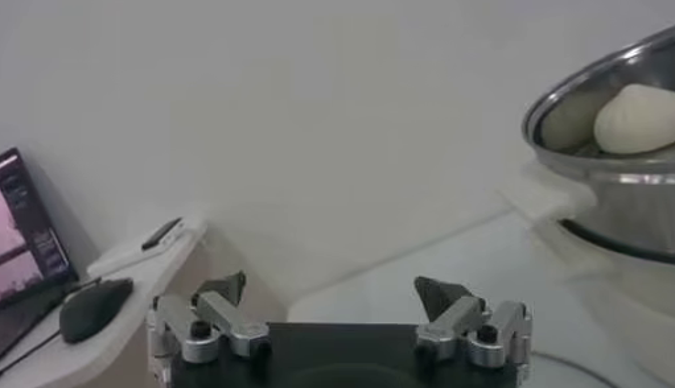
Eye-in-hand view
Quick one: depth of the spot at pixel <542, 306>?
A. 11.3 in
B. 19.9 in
B. 19.9 in
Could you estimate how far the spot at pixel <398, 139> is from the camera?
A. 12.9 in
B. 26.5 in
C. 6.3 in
B. 26.5 in
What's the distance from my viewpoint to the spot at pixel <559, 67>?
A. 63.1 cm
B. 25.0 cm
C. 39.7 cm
A. 63.1 cm
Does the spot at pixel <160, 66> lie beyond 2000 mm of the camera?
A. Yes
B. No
B. No
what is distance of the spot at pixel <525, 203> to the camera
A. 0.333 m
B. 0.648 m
A. 0.333 m
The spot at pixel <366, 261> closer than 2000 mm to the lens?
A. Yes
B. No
A. Yes
